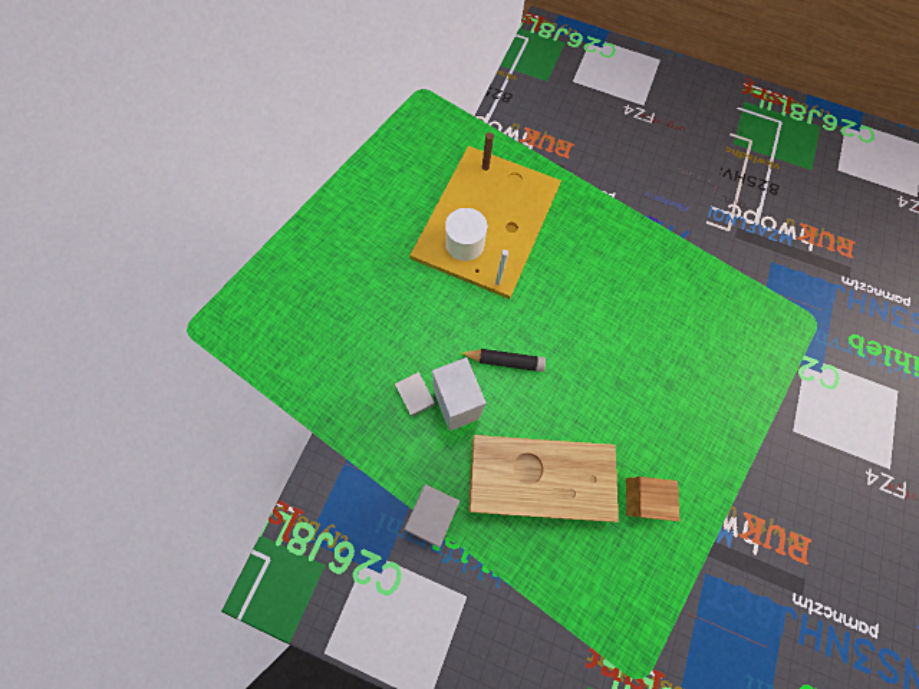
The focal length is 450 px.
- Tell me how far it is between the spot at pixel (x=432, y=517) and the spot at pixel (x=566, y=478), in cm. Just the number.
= 13.0
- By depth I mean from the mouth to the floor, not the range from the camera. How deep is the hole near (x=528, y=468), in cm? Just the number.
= 1.1
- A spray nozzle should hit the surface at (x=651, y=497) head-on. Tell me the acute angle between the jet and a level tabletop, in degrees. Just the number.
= 90
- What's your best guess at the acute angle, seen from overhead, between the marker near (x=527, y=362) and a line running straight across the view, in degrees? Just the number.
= 8
